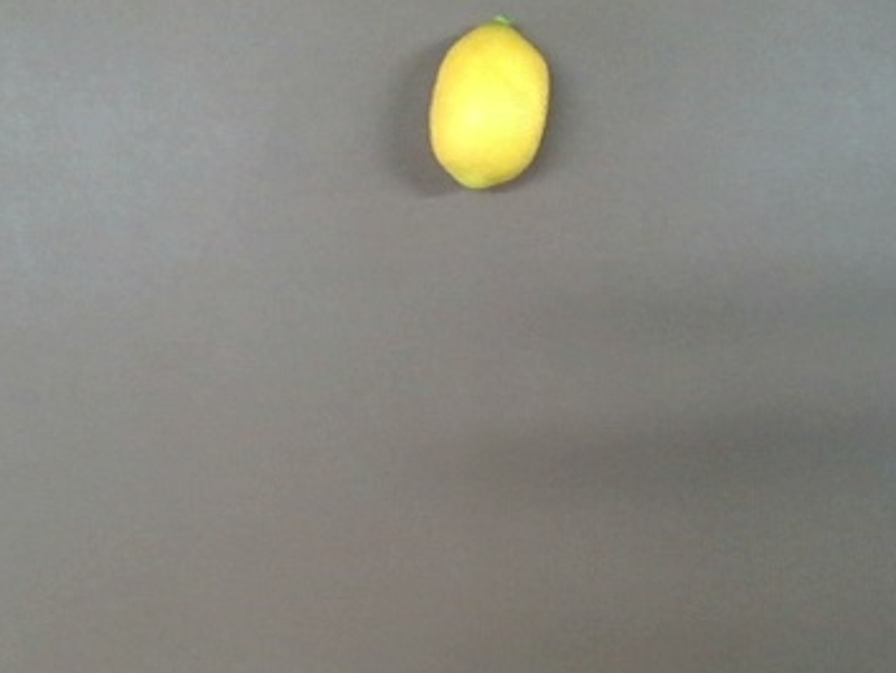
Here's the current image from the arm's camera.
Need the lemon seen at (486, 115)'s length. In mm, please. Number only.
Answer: 86
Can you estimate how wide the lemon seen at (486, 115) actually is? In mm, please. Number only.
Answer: 60
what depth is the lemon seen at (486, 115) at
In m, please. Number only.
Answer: 0.510
